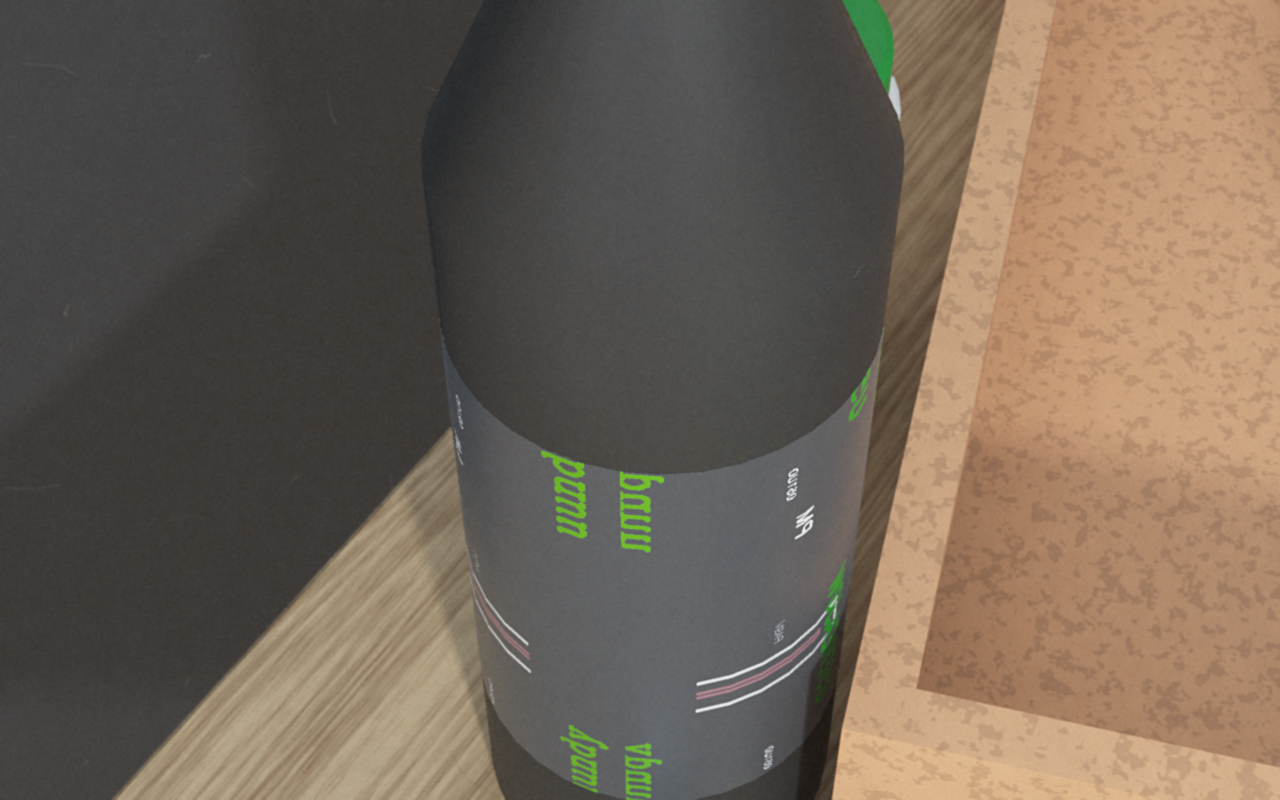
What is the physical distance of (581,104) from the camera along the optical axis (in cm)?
29.6

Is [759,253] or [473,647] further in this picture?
[473,647]

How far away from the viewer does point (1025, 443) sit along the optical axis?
0.524 metres

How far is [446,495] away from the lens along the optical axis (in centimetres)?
52.1

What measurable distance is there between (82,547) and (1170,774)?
19.13 inches

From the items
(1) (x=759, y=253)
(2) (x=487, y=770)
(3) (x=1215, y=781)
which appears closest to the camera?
(1) (x=759, y=253)

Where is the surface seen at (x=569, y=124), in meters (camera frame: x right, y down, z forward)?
(-0.010, -0.039, 0.298)

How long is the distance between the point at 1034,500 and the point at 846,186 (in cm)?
21.7

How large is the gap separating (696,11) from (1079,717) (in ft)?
0.796

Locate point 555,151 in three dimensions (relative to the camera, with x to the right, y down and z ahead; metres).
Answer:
(-0.012, -0.035, 0.301)

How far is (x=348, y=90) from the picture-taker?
0.786 metres

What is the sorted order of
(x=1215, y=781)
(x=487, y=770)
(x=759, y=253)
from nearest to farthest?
(x=759, y=253)
(x=1215, y=781)
(x=487, y=770)

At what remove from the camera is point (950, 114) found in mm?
603

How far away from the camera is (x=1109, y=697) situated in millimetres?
479

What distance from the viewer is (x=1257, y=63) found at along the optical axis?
23.96 inches

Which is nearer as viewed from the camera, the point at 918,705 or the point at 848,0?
the point at 918,705

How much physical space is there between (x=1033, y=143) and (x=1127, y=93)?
3.5cm

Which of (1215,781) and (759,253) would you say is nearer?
(759,253)

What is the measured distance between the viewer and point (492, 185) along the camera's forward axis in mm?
311

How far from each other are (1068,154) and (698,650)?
258 millimetres

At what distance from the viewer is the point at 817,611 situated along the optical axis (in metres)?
0.394

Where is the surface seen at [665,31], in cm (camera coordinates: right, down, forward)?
(0.3, -5.0, 28.9)

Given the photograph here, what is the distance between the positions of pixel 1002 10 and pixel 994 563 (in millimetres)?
203
